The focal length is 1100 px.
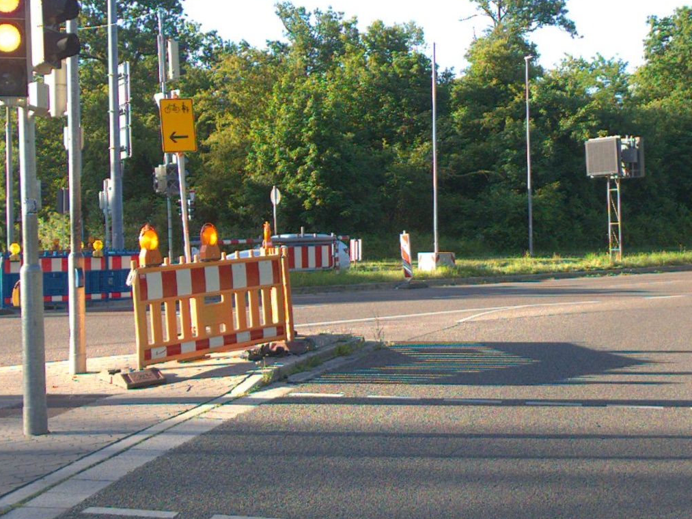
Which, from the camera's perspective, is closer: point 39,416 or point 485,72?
point 39,416

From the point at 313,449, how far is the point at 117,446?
136cm

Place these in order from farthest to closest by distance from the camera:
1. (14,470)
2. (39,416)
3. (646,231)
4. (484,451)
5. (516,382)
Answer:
(646,231)
(516,382)
(39,416)
(484,451)
(14,470)

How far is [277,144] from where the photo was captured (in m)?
56.3

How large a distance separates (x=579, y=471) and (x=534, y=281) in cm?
2203

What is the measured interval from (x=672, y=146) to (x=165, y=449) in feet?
223

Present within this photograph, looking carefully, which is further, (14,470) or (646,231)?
(646,231)

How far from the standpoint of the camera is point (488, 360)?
40.5 feet

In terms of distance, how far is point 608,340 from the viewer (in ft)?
46.8

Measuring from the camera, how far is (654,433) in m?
8.13

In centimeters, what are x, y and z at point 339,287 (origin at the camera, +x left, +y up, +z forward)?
(16, -63, 2630)

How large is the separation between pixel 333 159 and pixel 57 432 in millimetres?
47327

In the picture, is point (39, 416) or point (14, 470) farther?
point (39, 416)

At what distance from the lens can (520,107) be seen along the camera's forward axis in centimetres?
6647

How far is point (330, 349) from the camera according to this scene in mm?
12435

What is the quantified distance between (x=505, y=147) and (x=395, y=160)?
6.78 meters

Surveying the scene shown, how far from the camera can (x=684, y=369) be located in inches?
459

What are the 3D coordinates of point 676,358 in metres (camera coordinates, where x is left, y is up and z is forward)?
(-3.75, -1.06, 12.42)

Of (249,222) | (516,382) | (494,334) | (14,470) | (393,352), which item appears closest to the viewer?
(14,470)

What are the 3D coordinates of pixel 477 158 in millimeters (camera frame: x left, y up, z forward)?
(-7710, 5666, 64147)

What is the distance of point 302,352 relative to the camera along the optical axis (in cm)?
1207

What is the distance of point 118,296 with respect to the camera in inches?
890

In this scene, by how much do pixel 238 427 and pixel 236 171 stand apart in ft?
175
